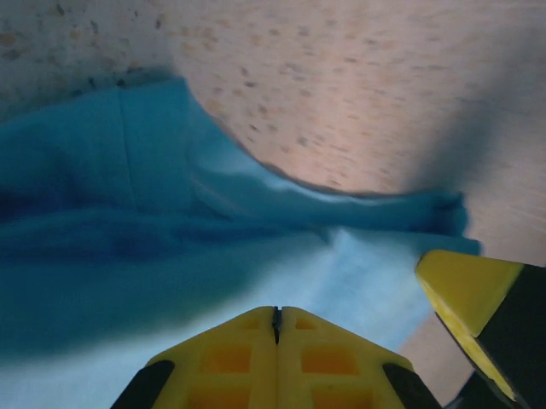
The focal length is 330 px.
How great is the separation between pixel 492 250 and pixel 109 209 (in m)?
0.357

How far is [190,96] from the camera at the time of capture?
9.4 centimetres

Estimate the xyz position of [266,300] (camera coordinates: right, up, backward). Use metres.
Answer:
(-0.002, -0.037, -0.127)

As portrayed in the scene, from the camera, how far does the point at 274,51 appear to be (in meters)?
0.103

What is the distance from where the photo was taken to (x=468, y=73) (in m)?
0.166

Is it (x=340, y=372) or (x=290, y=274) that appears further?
(x=290, y=274)

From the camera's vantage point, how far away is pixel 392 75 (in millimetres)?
136

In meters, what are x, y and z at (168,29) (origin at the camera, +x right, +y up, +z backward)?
(-0.027, 0.044, -0.084)

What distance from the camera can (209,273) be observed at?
0.111 m

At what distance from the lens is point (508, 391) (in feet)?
0.462

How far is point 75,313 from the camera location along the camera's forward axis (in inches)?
3.54

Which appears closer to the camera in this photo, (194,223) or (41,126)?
(41,126)

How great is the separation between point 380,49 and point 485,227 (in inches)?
8.86

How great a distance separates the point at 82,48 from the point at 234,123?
45 millimetres

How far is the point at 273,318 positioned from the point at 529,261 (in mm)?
500

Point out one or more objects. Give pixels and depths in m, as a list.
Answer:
- light blue t-shirt (171,222): 0.105 m

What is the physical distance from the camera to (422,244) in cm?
17.2
